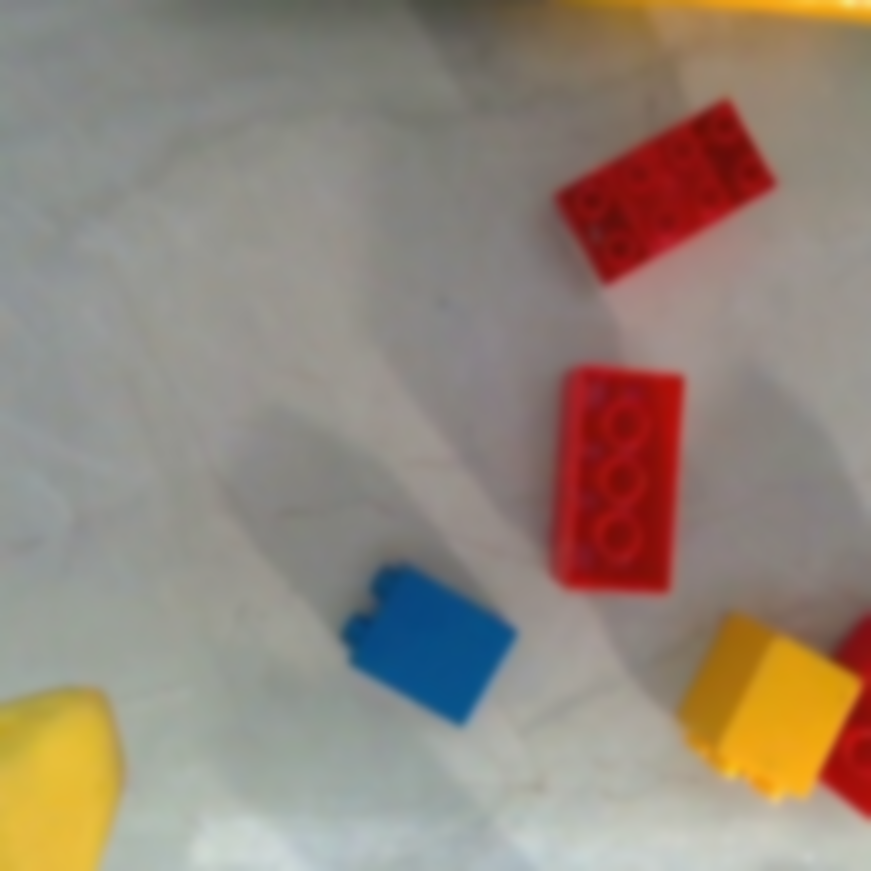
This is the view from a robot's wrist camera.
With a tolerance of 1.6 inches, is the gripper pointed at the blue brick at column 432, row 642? no
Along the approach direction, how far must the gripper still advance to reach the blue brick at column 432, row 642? 4.9 inches
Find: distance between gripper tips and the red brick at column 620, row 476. 6.5 inches
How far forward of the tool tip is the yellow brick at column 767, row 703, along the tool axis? 4.6 inches
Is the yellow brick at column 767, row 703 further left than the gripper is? no
